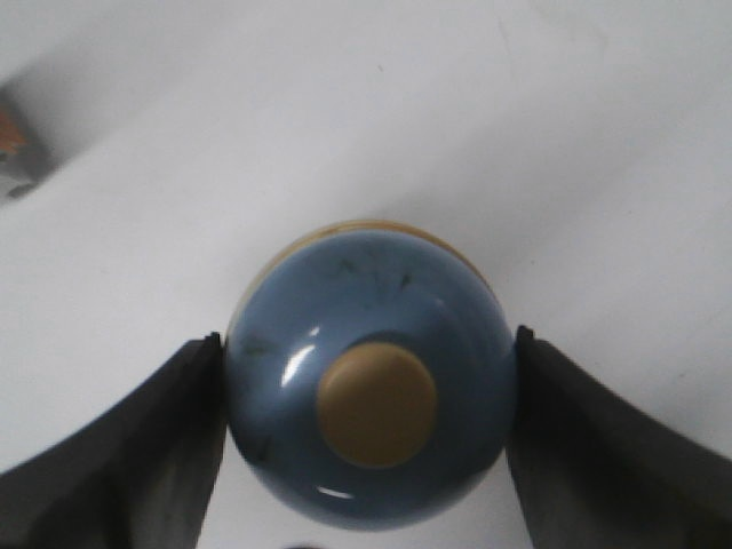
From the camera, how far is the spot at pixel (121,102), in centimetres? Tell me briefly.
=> The spot at pixel (121,102) sits 19.5 cm from the camera.
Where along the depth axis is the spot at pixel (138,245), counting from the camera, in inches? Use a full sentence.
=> The camera is separated from the spot at pixel (138,245) by 7.4 in.
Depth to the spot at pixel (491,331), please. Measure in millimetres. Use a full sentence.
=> Along the camera's viewing axis, the spot at pixel (491,331) is 101 mm out.
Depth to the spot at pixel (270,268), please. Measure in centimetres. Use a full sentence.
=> The distance from the camera to the spot at pixel (270,268) is 11.0 cm.
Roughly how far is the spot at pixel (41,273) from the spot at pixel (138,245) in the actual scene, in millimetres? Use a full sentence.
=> The spot at pixel (41,273) and the spot at pixel (138,245) sit about 31 mm from each other.
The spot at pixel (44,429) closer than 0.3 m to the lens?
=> yes
